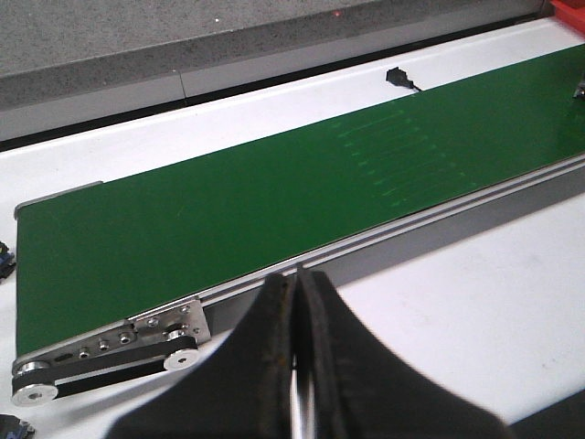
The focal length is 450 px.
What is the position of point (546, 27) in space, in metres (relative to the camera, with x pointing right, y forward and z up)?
(0.399, 0.714, 0.270)

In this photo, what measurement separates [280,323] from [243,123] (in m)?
0.511

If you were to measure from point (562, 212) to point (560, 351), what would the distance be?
0.518 feet

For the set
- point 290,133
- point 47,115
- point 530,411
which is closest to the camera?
point 530,411

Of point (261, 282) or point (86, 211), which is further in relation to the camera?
point (86, 211)

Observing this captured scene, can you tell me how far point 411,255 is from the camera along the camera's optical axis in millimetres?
436

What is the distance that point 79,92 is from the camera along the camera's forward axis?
549 millimetres

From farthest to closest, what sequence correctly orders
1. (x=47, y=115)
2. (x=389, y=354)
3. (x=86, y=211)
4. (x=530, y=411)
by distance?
(x=47, y=115) > (x=86, y=211) > (x=530, y=411) > (x=389, y=354)

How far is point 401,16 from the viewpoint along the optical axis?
0.631 metres

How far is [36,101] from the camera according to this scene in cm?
53.9

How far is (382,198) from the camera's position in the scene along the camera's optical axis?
395 millimetres

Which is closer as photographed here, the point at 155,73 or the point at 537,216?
the point at 537,216

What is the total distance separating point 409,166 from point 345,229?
0.096 metres

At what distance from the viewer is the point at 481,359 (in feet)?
1.202

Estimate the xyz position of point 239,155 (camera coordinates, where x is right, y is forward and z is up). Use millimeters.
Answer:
(-53, 441, 43)

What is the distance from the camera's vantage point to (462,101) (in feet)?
1.573

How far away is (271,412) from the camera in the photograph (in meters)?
0.061

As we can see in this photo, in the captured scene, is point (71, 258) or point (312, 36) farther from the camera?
point (312, 36)

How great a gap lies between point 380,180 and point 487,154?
0.353 ft

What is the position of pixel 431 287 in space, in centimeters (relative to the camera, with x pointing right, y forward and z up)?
(12.7, 41.2, -8.1)

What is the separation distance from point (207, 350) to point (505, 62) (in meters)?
0.569

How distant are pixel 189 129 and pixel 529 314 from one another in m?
0.431

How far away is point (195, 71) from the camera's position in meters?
0.581
